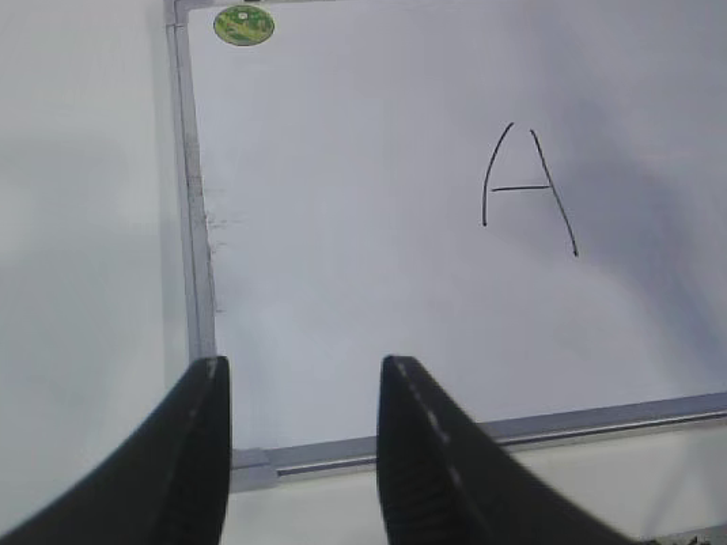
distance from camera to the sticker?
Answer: About 56.7 centimeters
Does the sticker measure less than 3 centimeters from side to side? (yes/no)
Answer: No
